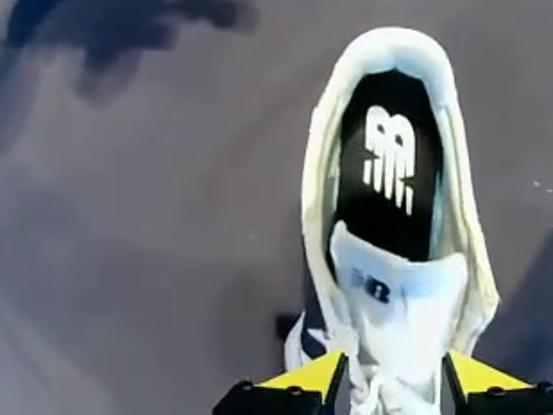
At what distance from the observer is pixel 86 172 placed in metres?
0.283

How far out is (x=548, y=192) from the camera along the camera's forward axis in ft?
0.704

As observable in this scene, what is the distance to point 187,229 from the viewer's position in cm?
26.1

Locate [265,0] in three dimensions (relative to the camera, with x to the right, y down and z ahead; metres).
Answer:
(-0.019, -0.159, 0.265)

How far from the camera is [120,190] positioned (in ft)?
0.902

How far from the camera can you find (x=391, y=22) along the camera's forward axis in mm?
246

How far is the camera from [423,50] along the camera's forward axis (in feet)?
0.424

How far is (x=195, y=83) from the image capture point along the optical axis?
26.9cm

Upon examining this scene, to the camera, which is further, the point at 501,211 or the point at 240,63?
the point at 240,63

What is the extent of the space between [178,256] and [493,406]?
0.228 metres

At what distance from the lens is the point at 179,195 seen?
264 millimetres

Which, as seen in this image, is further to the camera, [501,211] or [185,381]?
[185,381]

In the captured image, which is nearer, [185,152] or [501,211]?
[501,211]

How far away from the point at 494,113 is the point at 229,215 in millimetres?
198

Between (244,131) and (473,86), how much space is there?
16.5 cm

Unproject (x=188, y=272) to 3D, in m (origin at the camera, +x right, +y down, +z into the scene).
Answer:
(-0.063, 0.044, 0.259)

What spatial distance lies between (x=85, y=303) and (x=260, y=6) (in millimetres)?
268

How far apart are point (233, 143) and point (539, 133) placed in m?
0.220

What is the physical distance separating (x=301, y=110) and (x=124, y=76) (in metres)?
0.156

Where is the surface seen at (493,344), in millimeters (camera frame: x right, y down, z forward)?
(143, 97, 215)

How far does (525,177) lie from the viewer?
21.9 centimetres
